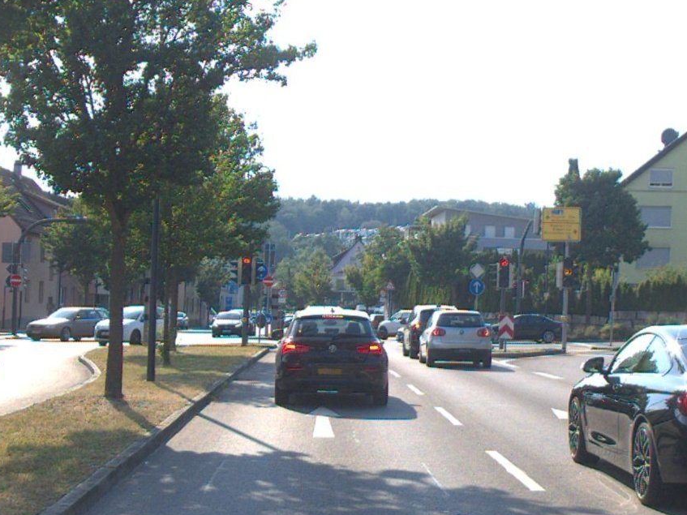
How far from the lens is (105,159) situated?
16532 millimetres

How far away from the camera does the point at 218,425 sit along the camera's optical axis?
54.1ft

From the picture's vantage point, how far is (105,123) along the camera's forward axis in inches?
659

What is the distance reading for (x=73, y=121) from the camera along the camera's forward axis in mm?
16937

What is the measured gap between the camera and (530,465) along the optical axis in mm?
12706

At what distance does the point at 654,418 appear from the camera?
34.1 feet

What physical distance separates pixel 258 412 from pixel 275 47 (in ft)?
16.4

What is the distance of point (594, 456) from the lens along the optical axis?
41.6 feet

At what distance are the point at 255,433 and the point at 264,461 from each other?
250 centimetres

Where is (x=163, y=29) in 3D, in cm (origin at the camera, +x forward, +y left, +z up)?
(1792, 245, 295)

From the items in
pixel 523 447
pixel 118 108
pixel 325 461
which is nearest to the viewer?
pixel 325 461

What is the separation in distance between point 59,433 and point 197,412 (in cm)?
447

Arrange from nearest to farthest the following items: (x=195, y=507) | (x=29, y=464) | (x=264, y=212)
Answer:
(x=195, y=507)
(x=29, y=464)
(x=264, y=212)

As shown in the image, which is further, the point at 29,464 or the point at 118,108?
the point at 118,108

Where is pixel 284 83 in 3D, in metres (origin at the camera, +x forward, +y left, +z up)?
(18.77, 0.85, 2.36)

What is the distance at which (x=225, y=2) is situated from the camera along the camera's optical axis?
58.1 feet

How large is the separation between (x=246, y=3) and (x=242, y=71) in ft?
8.74

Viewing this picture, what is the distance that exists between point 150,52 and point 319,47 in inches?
116

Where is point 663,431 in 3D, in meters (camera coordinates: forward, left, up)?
(9.98, -2.45, -1.27)

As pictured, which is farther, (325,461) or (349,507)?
(325,461)

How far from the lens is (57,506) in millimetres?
9014

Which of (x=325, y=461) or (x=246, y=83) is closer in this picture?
(x=325, y=461)

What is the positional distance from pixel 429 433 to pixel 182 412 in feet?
10.8
